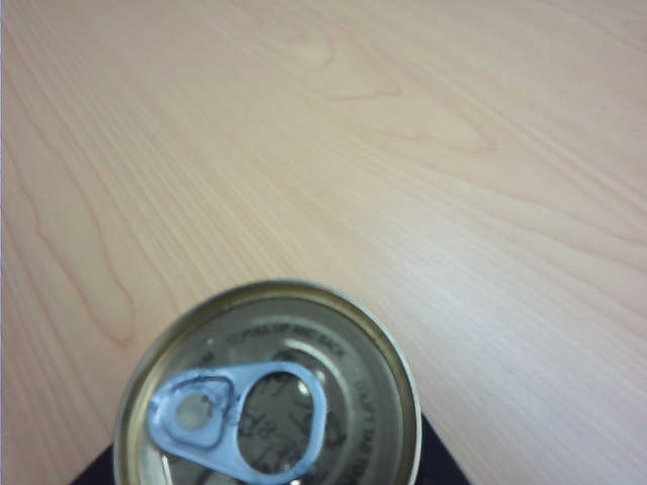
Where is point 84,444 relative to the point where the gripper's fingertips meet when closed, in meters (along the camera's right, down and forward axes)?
(-0.081, 0.037, 0.074)

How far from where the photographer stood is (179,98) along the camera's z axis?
306 millimetres

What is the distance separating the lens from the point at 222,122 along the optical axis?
0.941ft

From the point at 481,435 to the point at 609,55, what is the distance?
0.282m

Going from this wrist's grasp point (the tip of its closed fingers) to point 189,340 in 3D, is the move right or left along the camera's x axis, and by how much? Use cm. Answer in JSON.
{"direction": "left", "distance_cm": 2.0}

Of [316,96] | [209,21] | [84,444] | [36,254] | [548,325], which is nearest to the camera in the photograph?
[84,444]

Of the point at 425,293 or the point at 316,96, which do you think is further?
the point at 316,96

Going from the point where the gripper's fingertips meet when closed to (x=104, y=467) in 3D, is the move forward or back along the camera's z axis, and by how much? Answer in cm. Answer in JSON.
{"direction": "back", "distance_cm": 1.7}

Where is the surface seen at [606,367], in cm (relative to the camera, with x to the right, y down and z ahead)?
(10.7, 4.9, 17.9)

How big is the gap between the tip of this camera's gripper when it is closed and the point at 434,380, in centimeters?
9.8

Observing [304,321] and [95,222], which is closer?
[304,321]

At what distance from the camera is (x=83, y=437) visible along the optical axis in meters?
0.171

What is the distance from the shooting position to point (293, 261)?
0.217 meters

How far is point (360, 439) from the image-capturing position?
0.082 meters

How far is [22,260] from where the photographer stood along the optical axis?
0.738 feet

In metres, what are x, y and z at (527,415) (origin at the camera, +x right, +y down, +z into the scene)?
(0.072, 0.064, 0.169)

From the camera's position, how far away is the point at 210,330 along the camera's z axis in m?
0.095

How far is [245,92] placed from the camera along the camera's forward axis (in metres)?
0.307

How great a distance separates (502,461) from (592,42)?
0.299m

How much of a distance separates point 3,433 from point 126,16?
337 millimetres

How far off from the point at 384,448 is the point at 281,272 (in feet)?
0.452

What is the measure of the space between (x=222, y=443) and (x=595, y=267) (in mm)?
188

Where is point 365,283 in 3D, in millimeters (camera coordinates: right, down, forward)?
(16, 19, 208)

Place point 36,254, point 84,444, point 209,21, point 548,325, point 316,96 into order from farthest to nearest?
point 209,21, point 316,96, point 36,254, point 548,325, point 84,444

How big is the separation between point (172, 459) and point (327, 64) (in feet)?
0.955

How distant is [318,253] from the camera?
0.220m
